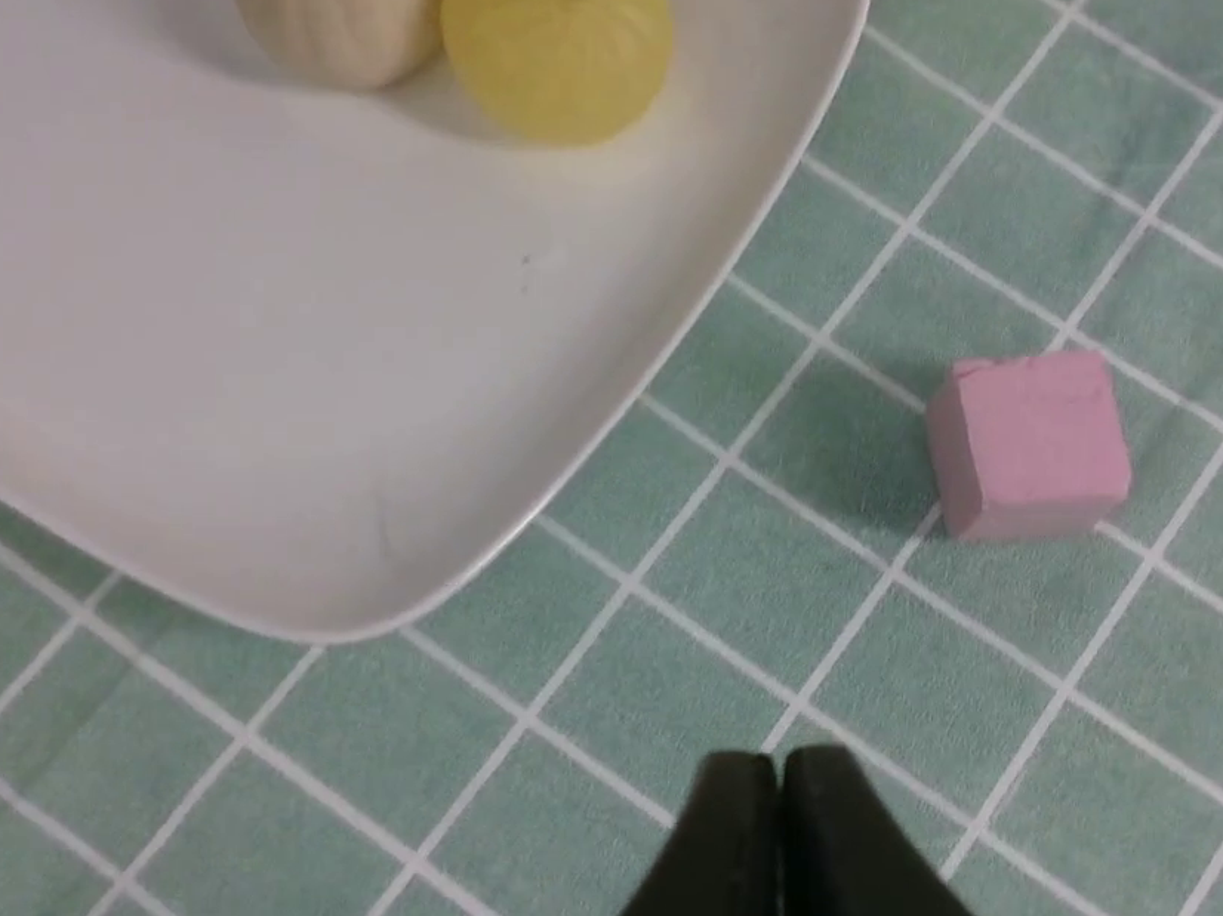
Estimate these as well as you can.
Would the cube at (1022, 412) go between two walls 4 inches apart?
Yes
